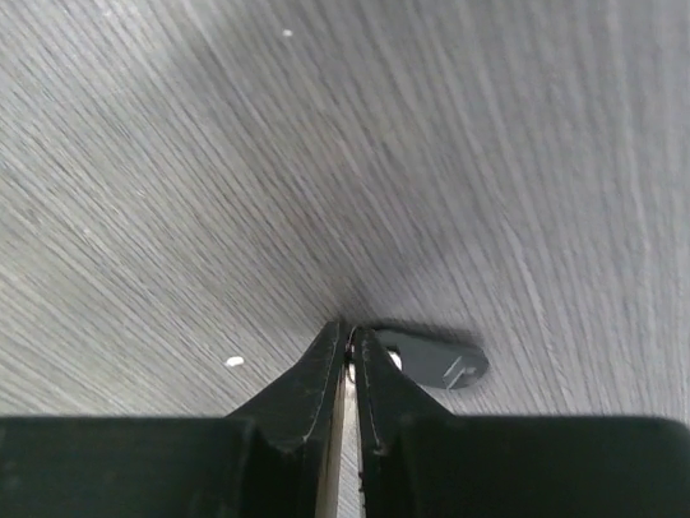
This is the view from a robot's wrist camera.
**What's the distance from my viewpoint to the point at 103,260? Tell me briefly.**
Roughly 12.7cm.

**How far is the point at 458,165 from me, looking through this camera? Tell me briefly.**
I'd say 12.3cm.

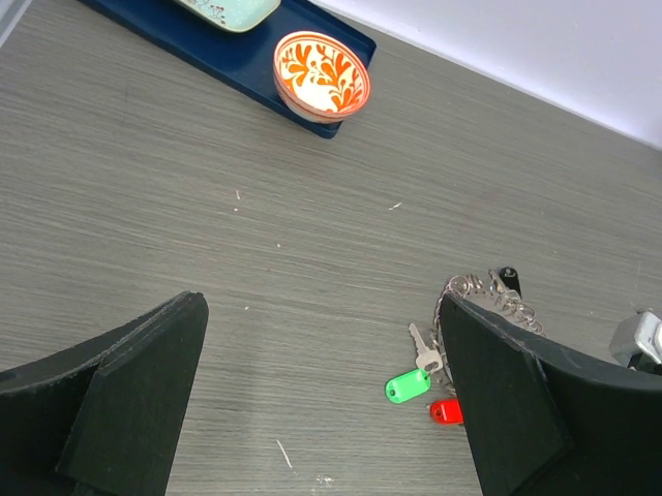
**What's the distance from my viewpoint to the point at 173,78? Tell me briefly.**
Roughly 44.0cm.

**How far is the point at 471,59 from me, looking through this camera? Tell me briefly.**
I'd say 69.1cm.

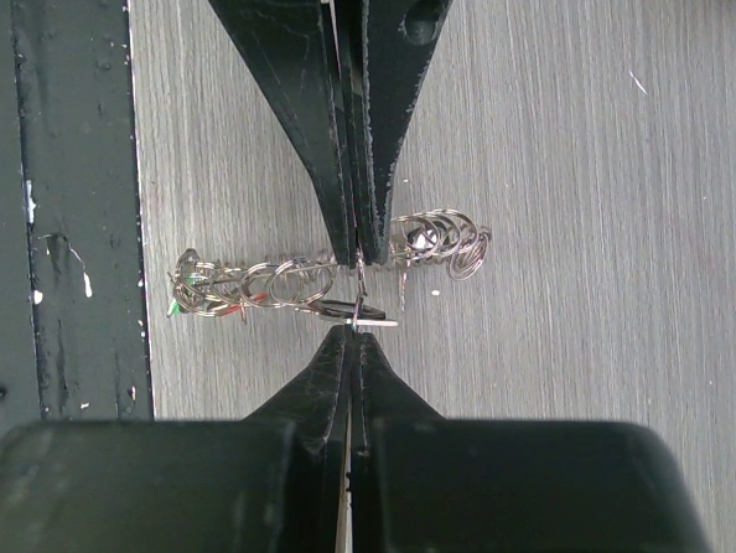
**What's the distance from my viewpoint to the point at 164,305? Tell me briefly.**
Roughly 29.3cm.

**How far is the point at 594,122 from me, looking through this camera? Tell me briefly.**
I'd say 37.5cm.

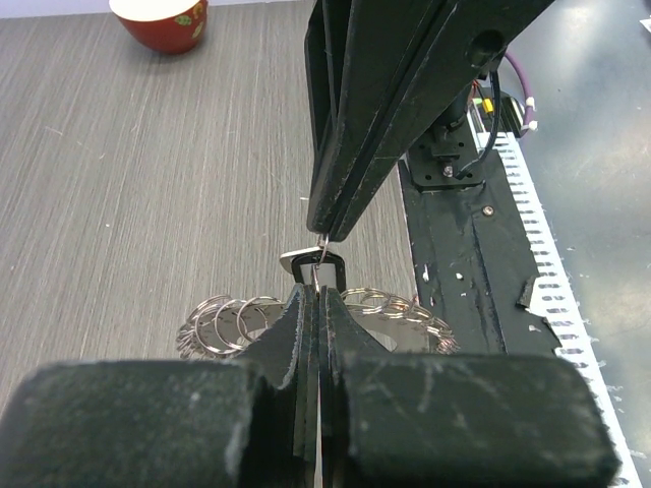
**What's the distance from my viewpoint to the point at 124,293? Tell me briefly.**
Roughly 35.1cm.

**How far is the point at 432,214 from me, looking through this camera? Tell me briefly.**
I'd say 37.6cm.

